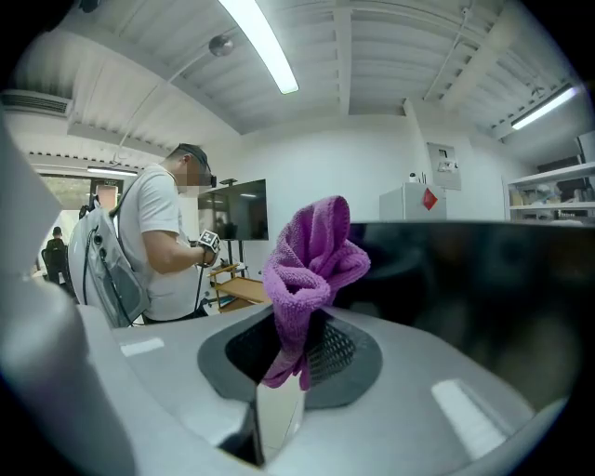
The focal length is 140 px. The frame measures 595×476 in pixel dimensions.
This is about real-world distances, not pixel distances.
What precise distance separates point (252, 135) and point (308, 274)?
246.1cm

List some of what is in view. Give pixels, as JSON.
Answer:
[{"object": "dark screen", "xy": [482, 288]}, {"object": "cloth", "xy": [310, 262]}]

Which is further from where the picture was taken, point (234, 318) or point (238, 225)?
point (238, 225)

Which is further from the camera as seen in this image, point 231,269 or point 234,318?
point 231,269

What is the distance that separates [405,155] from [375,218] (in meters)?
0.92

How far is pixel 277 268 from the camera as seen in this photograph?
89mm

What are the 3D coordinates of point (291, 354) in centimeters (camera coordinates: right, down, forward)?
(-0.5, 9.0, 8.8)

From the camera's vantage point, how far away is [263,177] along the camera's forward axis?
1.85 meters

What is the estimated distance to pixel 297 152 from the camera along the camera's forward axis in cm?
170.1

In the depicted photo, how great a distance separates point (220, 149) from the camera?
6.554ft

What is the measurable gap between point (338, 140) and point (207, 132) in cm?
210.7

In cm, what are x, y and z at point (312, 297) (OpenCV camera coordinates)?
(0.8, 3.3, 7.2)

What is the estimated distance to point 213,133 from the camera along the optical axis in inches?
72.79

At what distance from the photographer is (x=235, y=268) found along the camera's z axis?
1476mm

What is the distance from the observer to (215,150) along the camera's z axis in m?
2.03

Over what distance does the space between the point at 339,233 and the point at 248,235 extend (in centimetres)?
166.9

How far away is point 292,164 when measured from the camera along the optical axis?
1734 mm

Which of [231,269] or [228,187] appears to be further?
[228,187]
